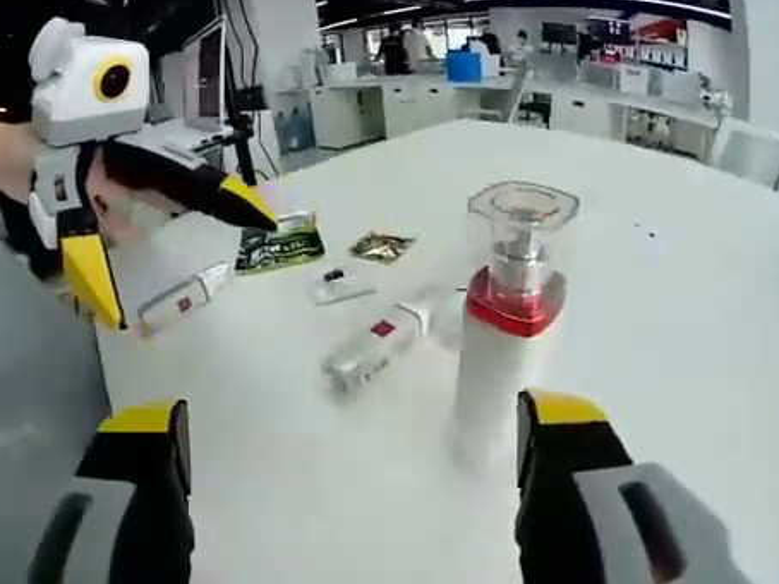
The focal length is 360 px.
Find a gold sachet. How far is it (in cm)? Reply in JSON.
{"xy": [378, 244], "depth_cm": 46.3}
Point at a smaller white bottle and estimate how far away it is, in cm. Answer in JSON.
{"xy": [383, 337], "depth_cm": 27.2}
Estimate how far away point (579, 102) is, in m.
1.853
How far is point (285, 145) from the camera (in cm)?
420.6
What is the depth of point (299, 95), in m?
4.275
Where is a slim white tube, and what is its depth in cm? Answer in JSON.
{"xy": [186, 296], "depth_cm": 37.0}
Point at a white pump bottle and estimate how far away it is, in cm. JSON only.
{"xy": [507, 327], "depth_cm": 13.2}
